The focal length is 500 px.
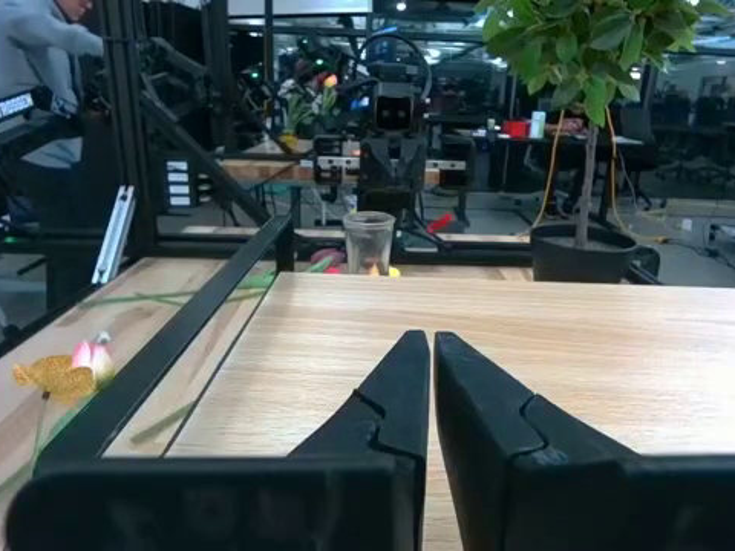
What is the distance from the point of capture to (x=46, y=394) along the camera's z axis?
1.392 feet

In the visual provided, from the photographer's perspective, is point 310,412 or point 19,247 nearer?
point 310,412

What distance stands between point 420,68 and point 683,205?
496.8 centimetres

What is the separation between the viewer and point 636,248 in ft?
1.768

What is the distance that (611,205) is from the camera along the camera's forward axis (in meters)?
4.548

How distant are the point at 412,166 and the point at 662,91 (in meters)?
5.107

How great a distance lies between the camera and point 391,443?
0.060m

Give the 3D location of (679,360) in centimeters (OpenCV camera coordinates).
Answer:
(12.8, 3.5, 19.7)

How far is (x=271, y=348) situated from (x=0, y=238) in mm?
777

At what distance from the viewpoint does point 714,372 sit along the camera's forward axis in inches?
7.40

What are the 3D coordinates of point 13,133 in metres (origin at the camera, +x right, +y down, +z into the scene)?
(-0.549, -0.220, 0.799)

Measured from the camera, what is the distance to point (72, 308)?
23.31 inches

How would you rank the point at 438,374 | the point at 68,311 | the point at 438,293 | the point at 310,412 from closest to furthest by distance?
1. the point at 438,374
2. the point at 310,412
3. the point at 438,293
4. the point at 68,311

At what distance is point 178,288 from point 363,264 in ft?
1.010

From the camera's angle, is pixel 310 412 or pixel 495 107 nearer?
pixel 310 412

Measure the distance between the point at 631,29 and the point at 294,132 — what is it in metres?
1.733

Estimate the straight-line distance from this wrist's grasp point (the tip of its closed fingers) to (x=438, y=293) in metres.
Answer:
0.156

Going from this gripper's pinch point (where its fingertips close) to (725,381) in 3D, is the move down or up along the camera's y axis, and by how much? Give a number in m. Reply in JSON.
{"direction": "down", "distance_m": 0.023}

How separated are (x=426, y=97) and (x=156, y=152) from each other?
424 millimetres

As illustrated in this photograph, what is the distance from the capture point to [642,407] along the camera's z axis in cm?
16.7

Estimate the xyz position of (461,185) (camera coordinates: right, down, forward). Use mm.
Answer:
(113, -107, 589)

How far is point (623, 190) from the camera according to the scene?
15.430 feet

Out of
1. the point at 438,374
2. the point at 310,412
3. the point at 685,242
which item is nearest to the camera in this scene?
the point at 438,374

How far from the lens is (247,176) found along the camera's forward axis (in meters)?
1.742

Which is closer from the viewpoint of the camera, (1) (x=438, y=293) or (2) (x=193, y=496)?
(2) (x=193, y=496)

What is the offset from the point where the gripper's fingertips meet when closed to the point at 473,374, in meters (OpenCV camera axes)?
(0.001, -0.001, -0.026)

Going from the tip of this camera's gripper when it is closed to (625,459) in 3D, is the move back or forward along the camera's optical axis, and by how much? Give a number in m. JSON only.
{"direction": "back", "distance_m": 0.072}
